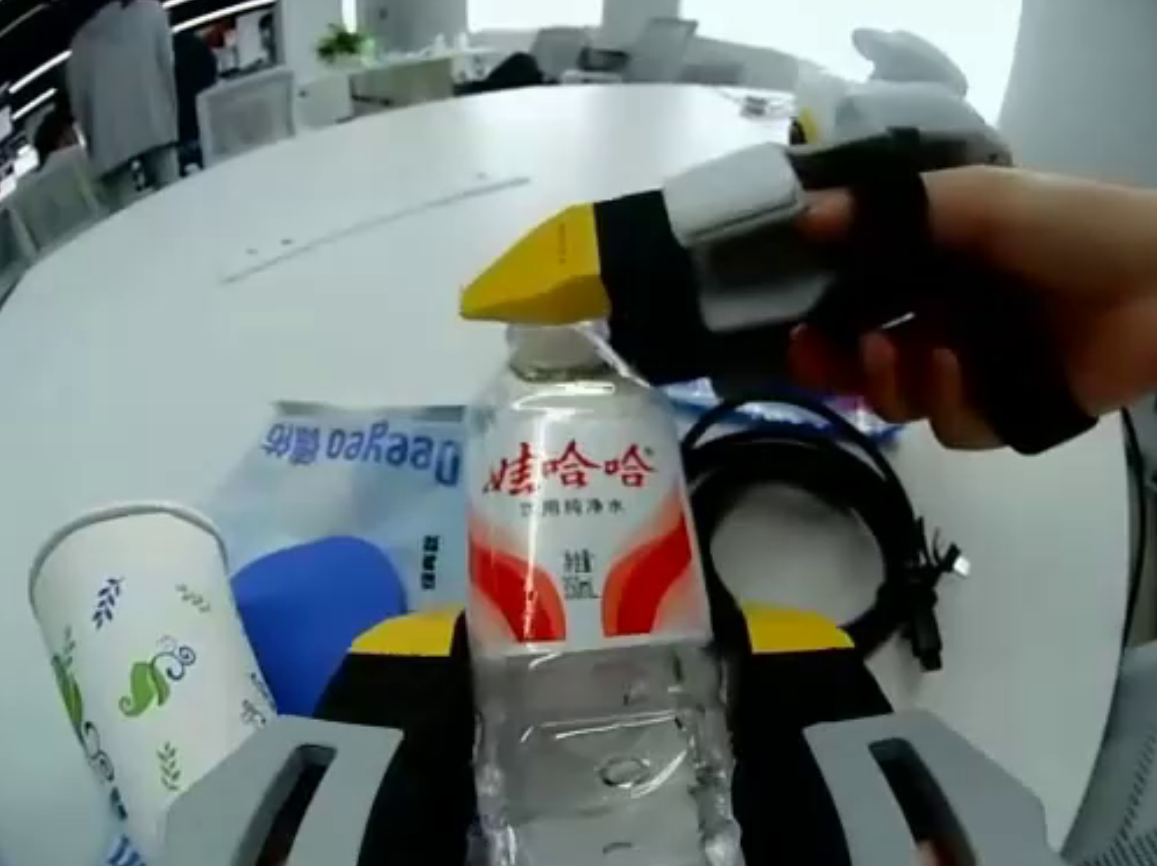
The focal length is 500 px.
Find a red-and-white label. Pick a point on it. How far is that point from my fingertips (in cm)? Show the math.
Where the fingertips would meet: at (576, 591), depth ≈ 12.4 cm
Red-and-white label: at (580, 527), depth ≈ 9.6 cm
Ahead = object depth - fingertip depth = 9.6 - 12.4 = -2.8 cm
Right of the fingertips ≈ 0.2 cm
Down from the fingertips ≈ -2.5 cm
Distance = sqrt(ahead^2 + right^2 + down^2) = sqrt((-2.8)^2 + 0.2^2 + (-2.5)^2) = 3.8 cm
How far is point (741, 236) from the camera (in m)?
0.110
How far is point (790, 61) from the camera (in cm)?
182.7
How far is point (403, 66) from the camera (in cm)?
263.3
